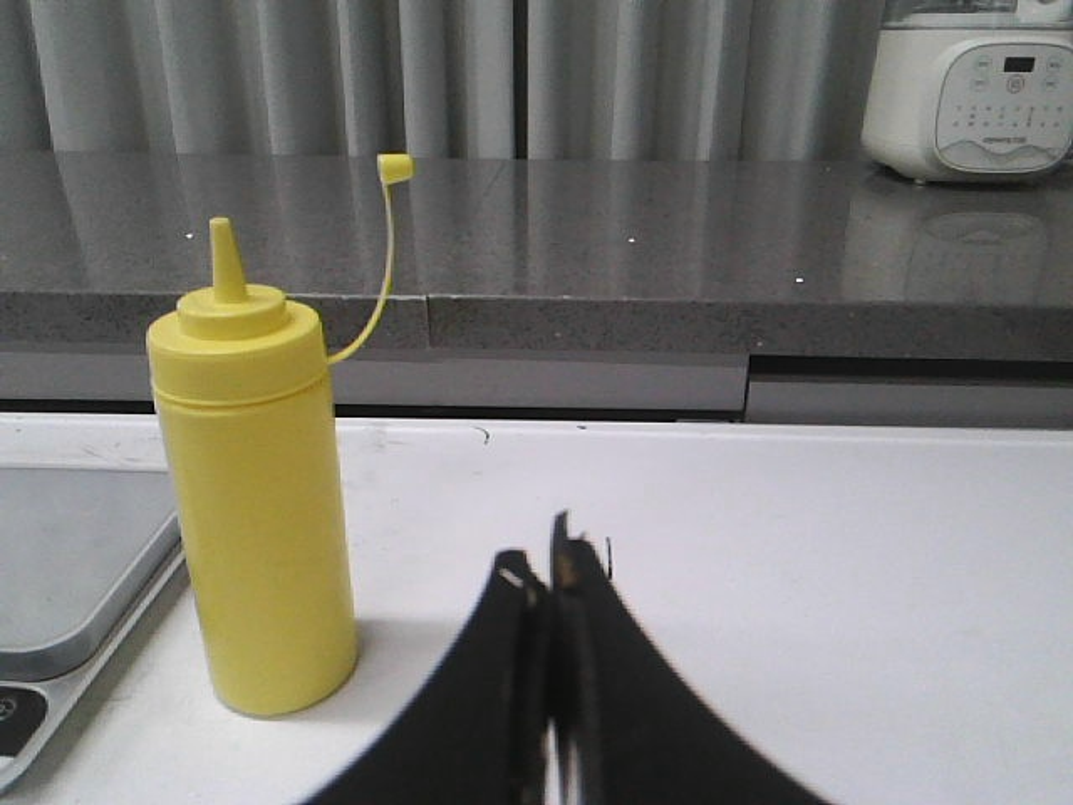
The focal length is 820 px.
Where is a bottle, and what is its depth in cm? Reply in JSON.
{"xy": [237, 359], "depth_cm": 28.8}
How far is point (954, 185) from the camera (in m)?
0.933
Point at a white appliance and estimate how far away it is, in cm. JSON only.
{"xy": [969, 96], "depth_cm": 82.6}
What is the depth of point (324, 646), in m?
0.349
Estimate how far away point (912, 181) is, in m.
0.973
